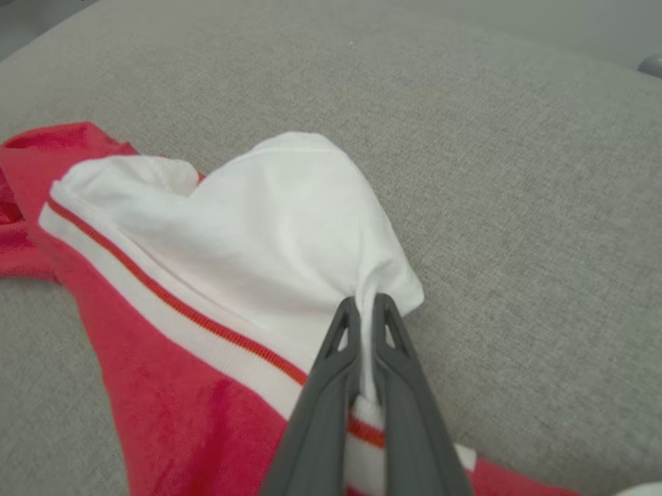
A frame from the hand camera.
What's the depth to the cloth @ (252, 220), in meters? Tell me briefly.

Looks like 0.120m.

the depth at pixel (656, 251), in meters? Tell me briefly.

0.123m or so.

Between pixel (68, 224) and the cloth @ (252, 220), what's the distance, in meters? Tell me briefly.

I'd say 0.065m.

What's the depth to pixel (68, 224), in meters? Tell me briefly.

That's 0.125m.

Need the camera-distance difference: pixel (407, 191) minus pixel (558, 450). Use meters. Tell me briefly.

That's about 0.068m.

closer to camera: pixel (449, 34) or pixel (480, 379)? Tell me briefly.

Looks like pixel (480, 379).

